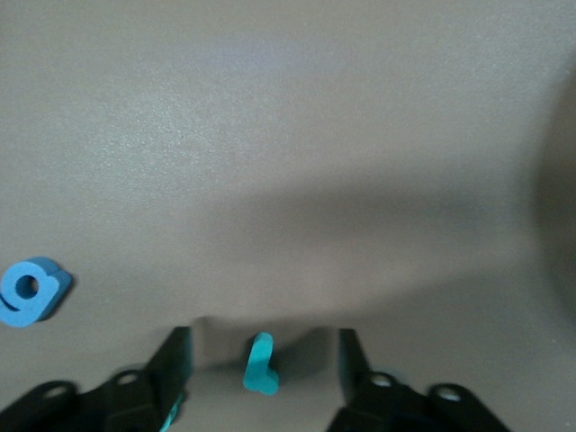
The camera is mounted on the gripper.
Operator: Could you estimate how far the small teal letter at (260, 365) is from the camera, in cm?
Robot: about 15.7 cm
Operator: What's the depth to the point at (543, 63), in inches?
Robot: about 5.8 in
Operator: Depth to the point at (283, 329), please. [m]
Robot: about 0.163 m
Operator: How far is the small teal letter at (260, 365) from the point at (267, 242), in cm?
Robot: about 5.6 cm
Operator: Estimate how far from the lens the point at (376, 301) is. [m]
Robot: about 0.161 m
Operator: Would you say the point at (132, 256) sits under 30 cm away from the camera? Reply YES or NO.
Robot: YES
